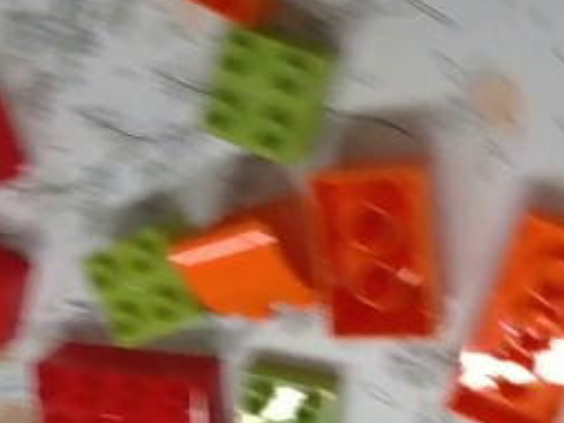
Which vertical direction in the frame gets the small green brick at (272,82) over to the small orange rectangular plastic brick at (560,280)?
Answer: down
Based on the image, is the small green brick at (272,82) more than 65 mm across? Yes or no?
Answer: no
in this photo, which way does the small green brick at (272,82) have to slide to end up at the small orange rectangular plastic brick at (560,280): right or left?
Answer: right
